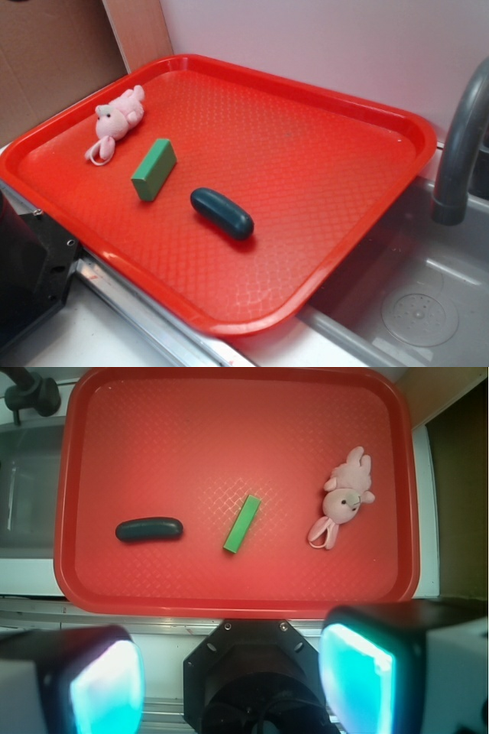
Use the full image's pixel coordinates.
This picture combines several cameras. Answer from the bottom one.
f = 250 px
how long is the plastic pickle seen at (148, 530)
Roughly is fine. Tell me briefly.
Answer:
Taking its longest dimension, the plastic pickle seen at (148, 530) measures about 7 cm.
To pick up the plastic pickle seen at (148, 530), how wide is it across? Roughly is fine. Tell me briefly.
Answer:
Measured across, the plastic pickle seen at (148, 530) comes to 2 cm.
